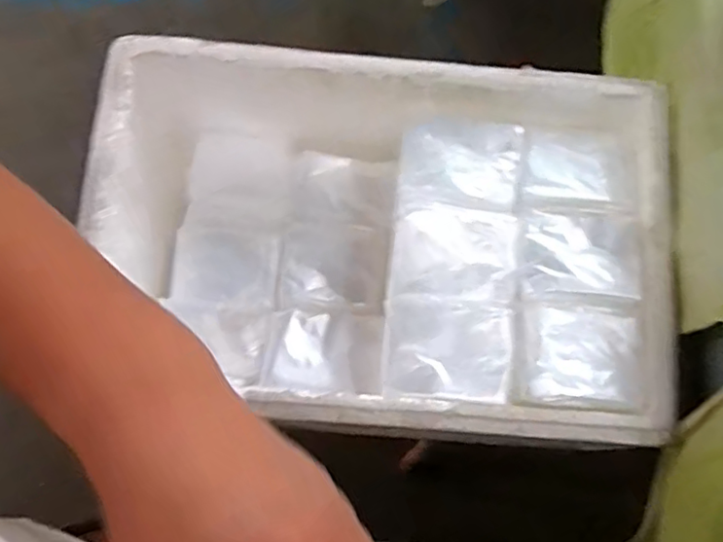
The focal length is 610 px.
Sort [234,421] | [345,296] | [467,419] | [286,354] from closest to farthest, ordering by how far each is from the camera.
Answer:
[234,421] → [467,419] → [286,354] → [345,296]

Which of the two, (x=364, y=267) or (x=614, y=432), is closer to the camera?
(x=614, y=432)

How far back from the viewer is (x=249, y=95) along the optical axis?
495 mm

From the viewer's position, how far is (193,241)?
51.1cm

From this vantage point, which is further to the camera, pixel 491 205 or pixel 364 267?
pixel 364 267

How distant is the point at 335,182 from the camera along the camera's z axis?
52.4 cm

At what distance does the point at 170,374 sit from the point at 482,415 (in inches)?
8.87

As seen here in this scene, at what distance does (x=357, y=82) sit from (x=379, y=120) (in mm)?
42

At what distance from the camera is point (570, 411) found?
38.1 cm

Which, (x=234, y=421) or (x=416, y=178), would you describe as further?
(x=416, y=178)

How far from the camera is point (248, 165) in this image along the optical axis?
0.538 meters

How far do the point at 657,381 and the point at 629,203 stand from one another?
130mm

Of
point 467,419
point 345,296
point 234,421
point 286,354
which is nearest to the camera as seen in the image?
point 234,421

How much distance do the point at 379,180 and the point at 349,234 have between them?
0.056 meters

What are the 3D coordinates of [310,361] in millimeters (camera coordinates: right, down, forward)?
(-37, 67, 438)

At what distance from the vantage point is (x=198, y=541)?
190 millimetres

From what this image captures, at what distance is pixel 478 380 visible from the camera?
1.292 ft

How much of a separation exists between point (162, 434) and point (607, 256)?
335mm

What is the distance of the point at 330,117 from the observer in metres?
0.507

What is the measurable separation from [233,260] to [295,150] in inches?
4.38

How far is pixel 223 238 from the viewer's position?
515 millimetres

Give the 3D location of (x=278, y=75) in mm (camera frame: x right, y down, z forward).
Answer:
(-61, -141, 469)

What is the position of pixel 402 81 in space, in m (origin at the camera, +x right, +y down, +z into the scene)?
(0.030, -0.135, 0.459)
